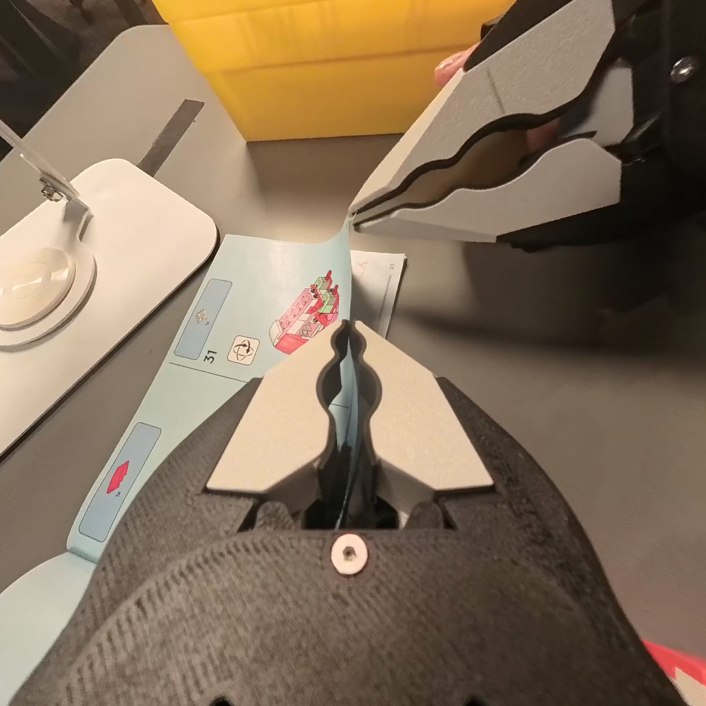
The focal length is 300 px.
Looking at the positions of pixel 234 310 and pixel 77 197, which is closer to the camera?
pixel 234 310

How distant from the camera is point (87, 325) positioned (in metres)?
0.188

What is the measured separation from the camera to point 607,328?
14.6 centimetres

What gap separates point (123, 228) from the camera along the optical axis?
0.710 ft

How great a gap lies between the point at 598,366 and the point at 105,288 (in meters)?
0.291

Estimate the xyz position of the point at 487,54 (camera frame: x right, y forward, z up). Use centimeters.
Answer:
(4.5, 9.8, 9.9)

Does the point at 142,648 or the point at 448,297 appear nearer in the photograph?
the point at 142,648

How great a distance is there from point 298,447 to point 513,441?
2.14 inches

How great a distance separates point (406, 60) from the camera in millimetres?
166

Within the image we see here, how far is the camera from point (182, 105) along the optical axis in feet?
0.879

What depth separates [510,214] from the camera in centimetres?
11.6

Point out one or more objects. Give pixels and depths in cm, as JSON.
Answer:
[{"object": "grey table", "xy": [496, 382], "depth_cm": 14.5}]

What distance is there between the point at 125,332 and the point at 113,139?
0.209m

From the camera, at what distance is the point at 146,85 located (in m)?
0.289

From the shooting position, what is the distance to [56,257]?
20.3cm

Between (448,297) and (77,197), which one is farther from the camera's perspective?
(77,197)

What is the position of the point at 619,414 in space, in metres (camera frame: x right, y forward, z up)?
(0.119, 0.132, -0.028)

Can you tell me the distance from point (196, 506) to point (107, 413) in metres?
0.153
